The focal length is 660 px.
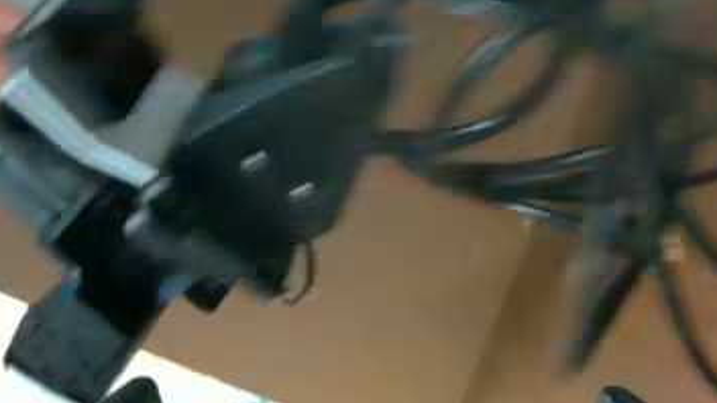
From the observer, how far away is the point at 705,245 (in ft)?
1.80

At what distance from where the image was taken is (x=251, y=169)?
24.2 centimetres

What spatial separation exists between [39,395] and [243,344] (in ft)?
2.25

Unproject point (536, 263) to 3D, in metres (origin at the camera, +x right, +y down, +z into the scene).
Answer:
(0.258, 0.089, 0.950)

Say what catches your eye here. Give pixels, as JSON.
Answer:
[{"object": "cables", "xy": [550, 86]}]

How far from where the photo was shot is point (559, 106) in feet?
3.42

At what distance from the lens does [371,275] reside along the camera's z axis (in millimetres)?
1047

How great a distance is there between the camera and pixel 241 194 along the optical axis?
250 mm

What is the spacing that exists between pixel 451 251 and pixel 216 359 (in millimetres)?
403

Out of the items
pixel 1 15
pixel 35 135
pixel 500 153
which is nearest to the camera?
pixel 35 135

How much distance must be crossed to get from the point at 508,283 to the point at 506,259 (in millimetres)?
39

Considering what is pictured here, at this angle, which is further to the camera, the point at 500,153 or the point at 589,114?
the point at 500,153

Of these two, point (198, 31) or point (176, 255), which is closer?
point (176, 255)

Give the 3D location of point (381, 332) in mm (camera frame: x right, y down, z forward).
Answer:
(38, 206, 1049)

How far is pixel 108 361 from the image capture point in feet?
1.14

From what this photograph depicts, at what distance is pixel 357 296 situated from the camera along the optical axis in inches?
41.24

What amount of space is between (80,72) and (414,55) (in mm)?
853

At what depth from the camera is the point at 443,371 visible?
104.9cm
